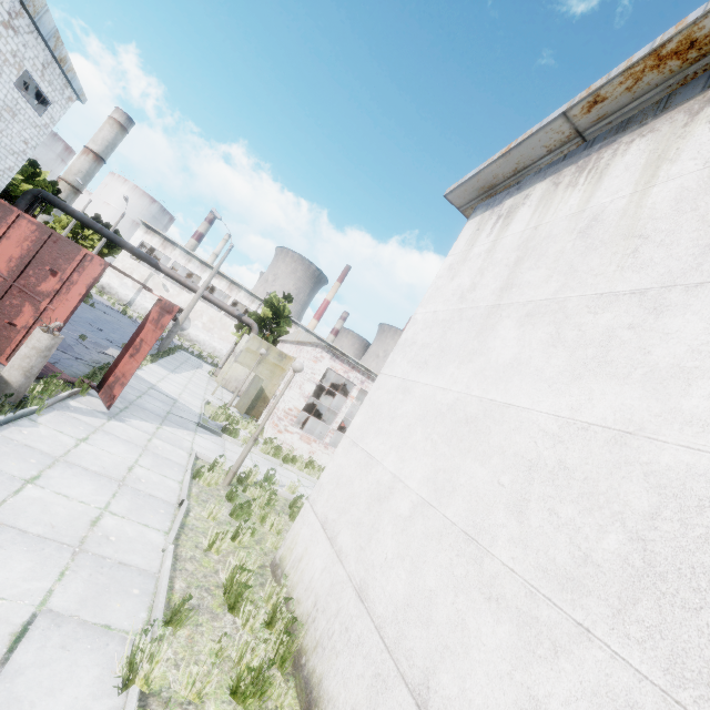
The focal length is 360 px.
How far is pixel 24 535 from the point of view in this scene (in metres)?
3.99

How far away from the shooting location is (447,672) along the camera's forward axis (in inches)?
110

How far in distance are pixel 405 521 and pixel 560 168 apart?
5639 mm

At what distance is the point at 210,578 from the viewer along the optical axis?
199 inches

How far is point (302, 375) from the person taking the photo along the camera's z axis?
16.5m

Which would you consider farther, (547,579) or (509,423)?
(509,423)

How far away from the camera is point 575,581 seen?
8.00ft

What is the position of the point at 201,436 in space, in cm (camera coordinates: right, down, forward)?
(-483, 256, 1116)

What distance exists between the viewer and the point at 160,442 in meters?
8.84

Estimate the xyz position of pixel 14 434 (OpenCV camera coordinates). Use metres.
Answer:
(-5.47, 1.28, 5.71)

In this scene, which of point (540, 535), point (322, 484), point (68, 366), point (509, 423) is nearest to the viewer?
point (540, 535)

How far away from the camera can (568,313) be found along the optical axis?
378 centimetres

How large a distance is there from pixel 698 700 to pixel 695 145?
4.61 meters

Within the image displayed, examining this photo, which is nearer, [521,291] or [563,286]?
[563,286]

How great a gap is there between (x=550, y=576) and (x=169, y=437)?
9417 millimetres

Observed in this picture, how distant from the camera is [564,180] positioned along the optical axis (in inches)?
206

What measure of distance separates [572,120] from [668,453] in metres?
4.99

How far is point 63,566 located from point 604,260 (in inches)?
265

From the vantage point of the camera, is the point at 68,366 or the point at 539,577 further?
the point at 68,366

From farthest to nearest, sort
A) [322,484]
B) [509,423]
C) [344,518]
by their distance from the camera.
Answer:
[322,484]
[344,518]
[509,423]

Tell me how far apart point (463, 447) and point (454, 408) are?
23.9 inches

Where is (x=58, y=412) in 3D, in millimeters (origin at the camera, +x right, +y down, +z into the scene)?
(-6090, 1172, 7285)

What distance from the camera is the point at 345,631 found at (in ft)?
12.9
